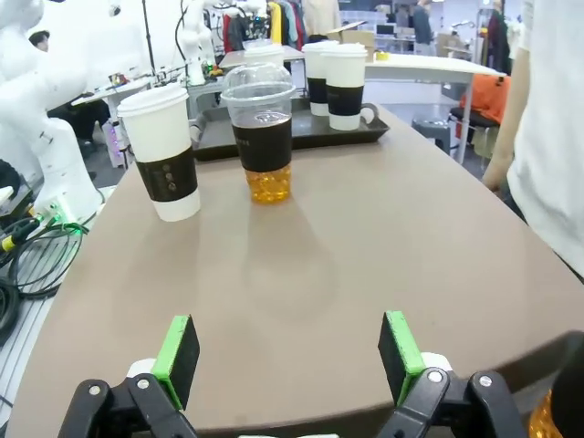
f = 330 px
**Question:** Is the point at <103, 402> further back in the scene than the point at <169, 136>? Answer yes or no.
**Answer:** No.

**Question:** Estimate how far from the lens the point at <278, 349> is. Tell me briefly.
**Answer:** 9.9 in or so.

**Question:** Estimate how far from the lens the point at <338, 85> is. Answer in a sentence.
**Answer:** I'd say 23.2 in.

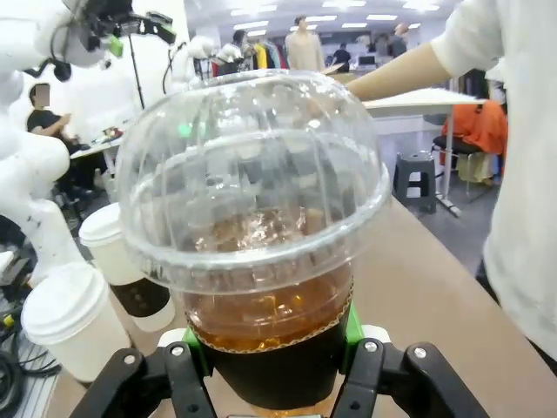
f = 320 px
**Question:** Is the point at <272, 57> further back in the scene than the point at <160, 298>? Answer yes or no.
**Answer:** Yes.

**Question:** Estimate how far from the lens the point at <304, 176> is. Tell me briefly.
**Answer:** 3.2 in or so.

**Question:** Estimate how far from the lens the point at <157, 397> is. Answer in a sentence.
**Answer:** I'd say 3.7 in.

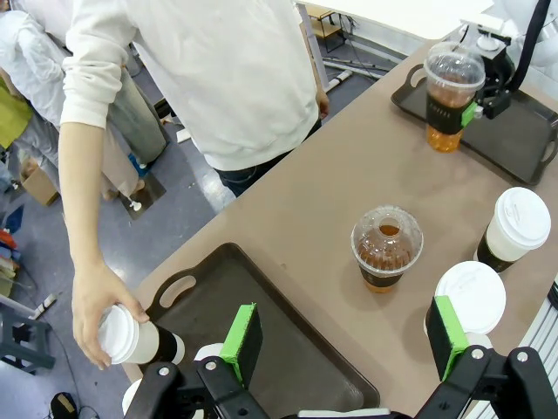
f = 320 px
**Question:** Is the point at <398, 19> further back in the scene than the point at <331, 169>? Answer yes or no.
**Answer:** Yes.

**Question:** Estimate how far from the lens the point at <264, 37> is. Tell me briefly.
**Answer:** 21.0 in or so.

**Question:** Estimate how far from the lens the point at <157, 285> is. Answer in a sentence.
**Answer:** I'd say 23.4 in.

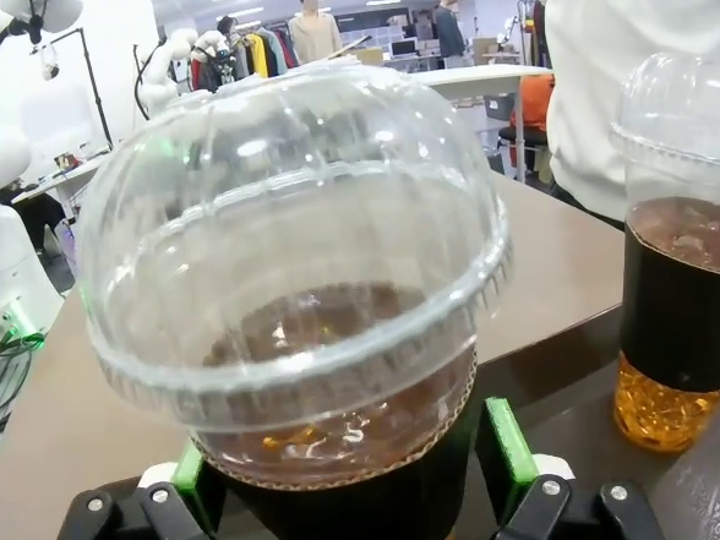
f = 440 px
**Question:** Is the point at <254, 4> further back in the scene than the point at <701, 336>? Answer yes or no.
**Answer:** Yes.

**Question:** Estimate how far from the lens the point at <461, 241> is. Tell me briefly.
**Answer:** 3.1 in or so.

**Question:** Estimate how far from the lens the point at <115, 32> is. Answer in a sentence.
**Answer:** I'd say 84.6 in.

